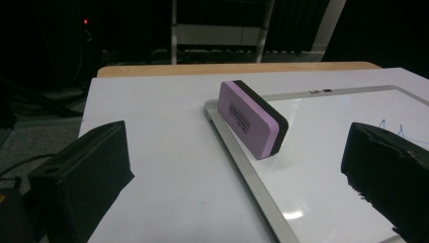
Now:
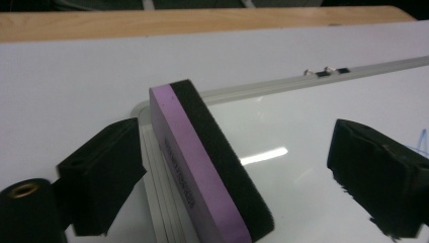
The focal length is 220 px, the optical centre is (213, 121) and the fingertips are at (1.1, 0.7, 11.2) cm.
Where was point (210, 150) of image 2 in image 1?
[258, 102]
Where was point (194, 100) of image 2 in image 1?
[246, 87]
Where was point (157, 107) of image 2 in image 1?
[226, 88]
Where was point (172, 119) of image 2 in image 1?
[237, 91]
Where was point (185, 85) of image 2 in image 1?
[240, 81]
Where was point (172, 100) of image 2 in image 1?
[235, 85]
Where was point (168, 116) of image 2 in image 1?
[234, 90]
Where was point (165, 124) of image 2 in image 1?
[232, 93]
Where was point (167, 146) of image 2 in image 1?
[231, 107]
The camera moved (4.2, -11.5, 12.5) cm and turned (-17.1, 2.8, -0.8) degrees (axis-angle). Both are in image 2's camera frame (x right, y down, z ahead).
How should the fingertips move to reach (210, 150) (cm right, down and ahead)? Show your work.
In image 1: (258, 102)
Lens distortion: small
Without the rotation = (258, 102) rotated by (17.1, -2.8, 0.8) degrees = (250, 33)
Parallax in y = 33 - 150 = -117 px
Pixels from centre = 33 - 121 = -88 px
Depth = (focal length * move down - pixels from centre * move ahead) / parallax = (220 * (-11.5) - (-88) * 12.5) / (-117) = (-2530 - (-1100)) / (-117) = -1430 / (-117) = 12.2 cm
Right of the camera = (x - centre x) * depth / focal length = (210 - 213) * 12.2 / 220 = -0.2 cm
Down from the camera = (y - centre y) * depth / focal length = (150 - 121) * 12.2 / 220 = 1.6 cm
Offset = (right, down, depth) - fingertips = (-0.2, 1.6, 12.2) - (1.1, 0.7, 11.2) = (-1.3, 0.9, 1.0) cm
Between the fingers? maybe
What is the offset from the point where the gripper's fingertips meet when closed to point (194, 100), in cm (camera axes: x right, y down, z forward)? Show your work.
In image 1: (246, 87)
Lens distortion: small
Without the rotation = (246, 87) rotated by (17.1, -2.8, 0.8) degrees = (239, 15)
Parallax in y = 15 - 100 = -85 px
Pixels from centre = 15 - 121 = -106 px
Depth = (focal length * move down - pixels from centre * move ahead) / parallax = (220 * (-11.5) - (-106) * 12.5) / (-85) = (-2530 - (-1325)) / (-85) = -1205 / (-85) = 14.2 cm
Right of the camera = (x - centre x) * depth / focal length = (194 - 213) * 14.2 / 220 = -1.2 cm
Down from the camera = (y - centre y) * depth / focal length = (100 - 121) * 14.2 / 220 = -1.4 cm
Offset = (right, down, depth) - fingertips = (-1.2, -1.4, 14.2) - (1.1, 0.7, 11.2) = (-2.3, -2.1, 3.0) cm
Between the fingers? no
